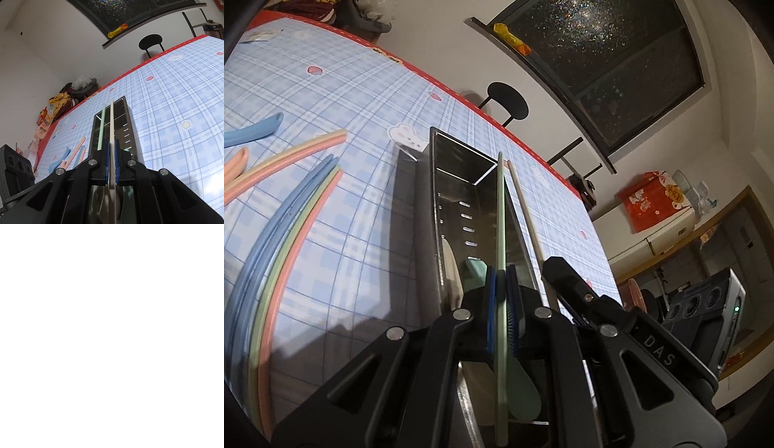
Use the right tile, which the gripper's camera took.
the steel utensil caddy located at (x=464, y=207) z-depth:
225 mm
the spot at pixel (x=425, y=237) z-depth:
134 mm
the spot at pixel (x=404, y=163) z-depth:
193 mm
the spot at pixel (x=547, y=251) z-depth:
307 mm
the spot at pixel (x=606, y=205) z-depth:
1934 mm
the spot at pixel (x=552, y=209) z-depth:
422 mm
